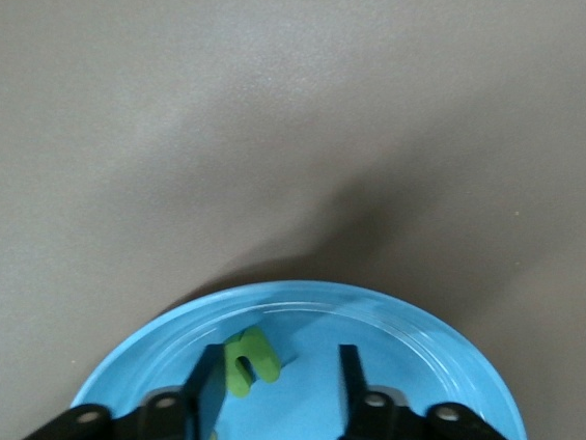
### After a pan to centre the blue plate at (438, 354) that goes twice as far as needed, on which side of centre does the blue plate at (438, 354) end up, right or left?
Left.

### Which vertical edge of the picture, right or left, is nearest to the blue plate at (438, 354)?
Right.

